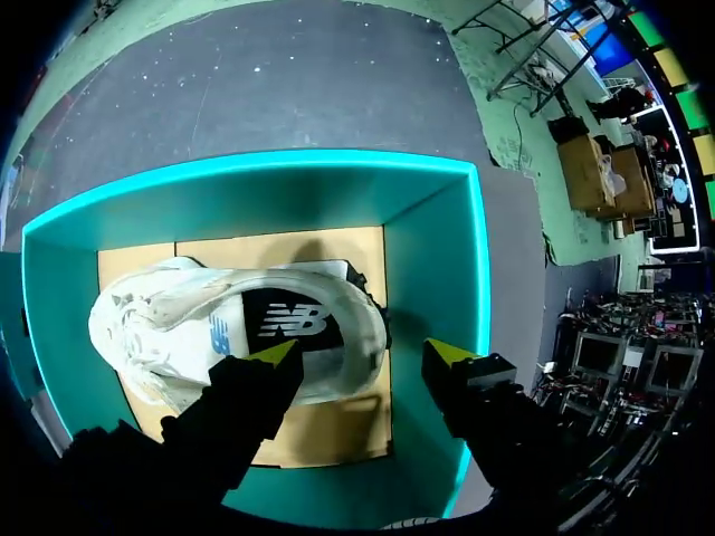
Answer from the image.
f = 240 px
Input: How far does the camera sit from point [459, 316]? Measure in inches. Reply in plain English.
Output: It's roughly 4.5 inches from the lens.
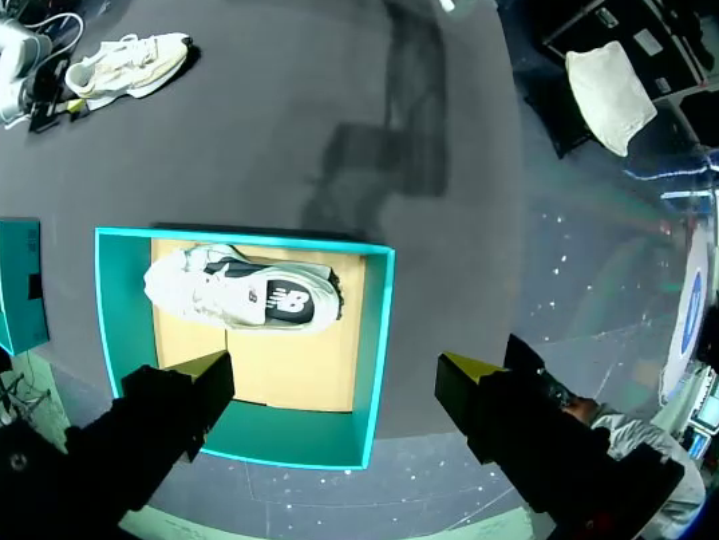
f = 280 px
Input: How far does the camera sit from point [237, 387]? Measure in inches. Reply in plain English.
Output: It's roughly 16.4 inches from the lens.
